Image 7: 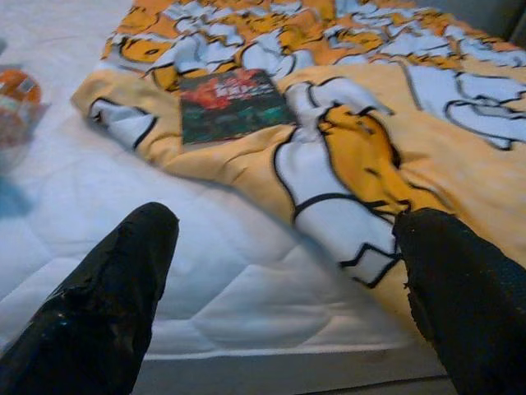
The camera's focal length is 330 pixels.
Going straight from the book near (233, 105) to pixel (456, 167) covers 0.277 metres.
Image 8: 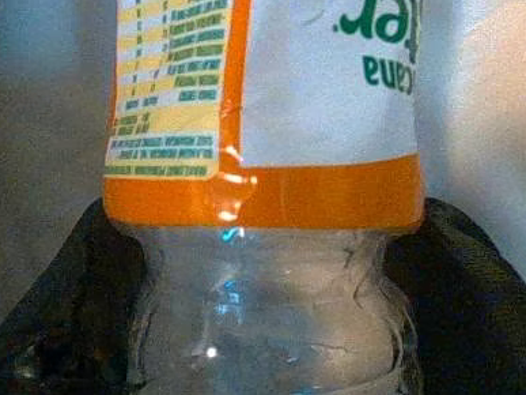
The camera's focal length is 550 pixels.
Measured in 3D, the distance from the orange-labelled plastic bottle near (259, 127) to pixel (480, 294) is 0.033 metres.
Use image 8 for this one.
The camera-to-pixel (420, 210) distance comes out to 0.077 metres.
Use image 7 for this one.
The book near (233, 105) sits 0.442 metres from the camera.
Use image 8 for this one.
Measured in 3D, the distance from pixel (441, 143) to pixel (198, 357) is 0.056 metres.
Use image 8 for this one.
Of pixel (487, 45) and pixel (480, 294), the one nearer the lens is pixel (480, 294).
